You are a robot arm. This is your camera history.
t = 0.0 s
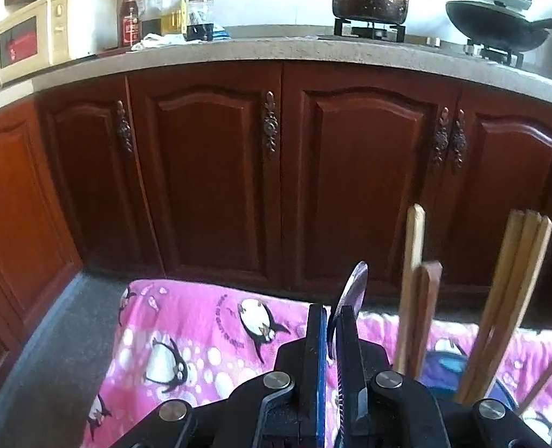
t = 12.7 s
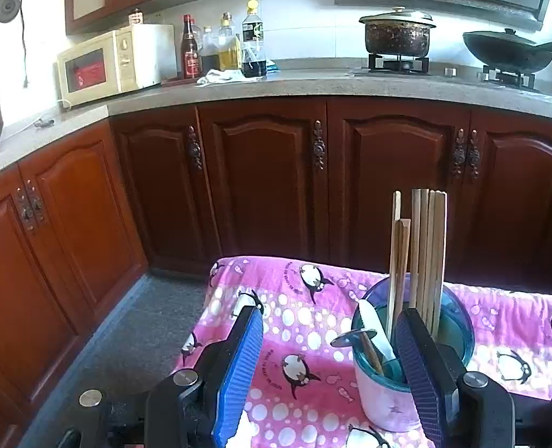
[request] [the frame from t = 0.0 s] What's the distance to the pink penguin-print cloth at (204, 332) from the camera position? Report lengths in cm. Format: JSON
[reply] {"answer_cm": 30.5}
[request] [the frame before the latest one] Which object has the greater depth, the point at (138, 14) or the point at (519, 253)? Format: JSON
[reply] {"answer": "point at (138, 14)"}
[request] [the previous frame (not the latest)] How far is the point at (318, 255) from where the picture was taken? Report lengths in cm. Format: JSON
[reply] {"answer_cm": 93.6}
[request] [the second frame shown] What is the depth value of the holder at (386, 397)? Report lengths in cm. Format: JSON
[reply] {"answer_cm": 25.3}
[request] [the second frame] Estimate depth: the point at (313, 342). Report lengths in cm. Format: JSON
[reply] {"answer_cm": 41.4}
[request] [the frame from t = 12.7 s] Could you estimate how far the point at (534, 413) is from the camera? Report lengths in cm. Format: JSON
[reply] {"answer_cm": 5.7}
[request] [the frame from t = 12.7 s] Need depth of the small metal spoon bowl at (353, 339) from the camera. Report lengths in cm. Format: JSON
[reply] {"answer_cm": 27.3}
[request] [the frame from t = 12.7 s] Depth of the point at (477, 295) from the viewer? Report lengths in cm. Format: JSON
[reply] {"answer_cm": 38.7}
